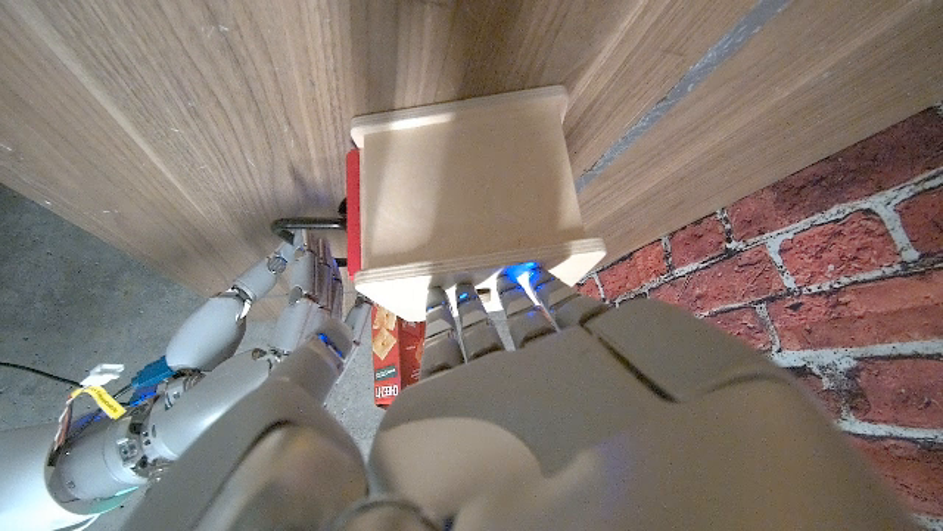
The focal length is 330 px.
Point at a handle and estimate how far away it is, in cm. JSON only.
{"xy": [302, 226], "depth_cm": 25.2}
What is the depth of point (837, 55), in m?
0.216
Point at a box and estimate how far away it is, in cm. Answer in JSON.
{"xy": [464, 176], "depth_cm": 19.6}
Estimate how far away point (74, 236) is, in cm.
84.4
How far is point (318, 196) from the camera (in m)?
0.309
